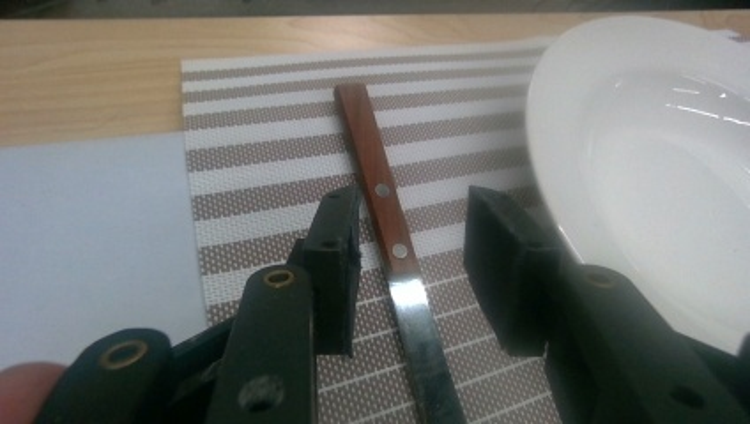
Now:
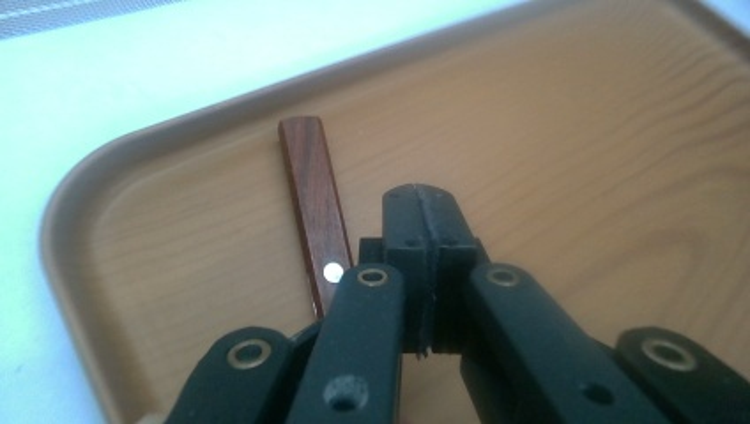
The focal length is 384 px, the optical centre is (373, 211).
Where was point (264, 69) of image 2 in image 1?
out of view
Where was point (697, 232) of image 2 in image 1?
out of view
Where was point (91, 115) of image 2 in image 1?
out of view
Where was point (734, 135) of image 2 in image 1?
out of view
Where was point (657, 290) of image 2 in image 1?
out of view
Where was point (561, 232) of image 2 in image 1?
out of view
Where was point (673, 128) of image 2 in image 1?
out of view
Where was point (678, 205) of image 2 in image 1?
out of view
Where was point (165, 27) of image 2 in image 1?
out of view
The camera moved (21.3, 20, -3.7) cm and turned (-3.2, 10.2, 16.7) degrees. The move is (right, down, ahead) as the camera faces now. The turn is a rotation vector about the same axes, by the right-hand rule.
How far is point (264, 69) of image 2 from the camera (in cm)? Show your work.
In image 1: out of view, so can't triangulate
Depth ≈ 16.7 cm
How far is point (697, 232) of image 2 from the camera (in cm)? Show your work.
In image 1: out of view, so can't triangulate
Depth ≈ 17.3 cm
